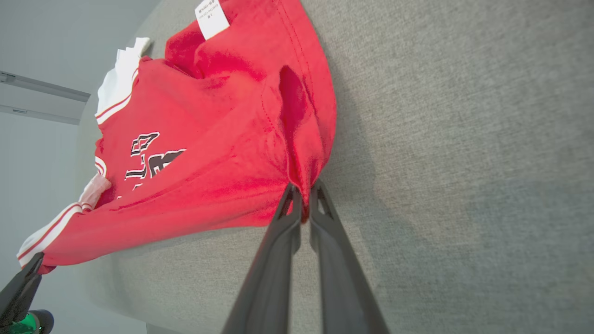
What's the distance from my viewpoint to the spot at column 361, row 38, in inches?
Roughly 5.5 inches.

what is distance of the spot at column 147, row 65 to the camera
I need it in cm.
Roughly 24.0 centimeters.

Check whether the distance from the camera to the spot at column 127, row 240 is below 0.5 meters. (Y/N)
Y.

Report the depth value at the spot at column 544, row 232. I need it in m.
Roughly 0.094 meters.

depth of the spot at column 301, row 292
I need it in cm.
Roughly 15.9 centimeters.

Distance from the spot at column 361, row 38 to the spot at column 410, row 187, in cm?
Roughly 9.4 centimeters.

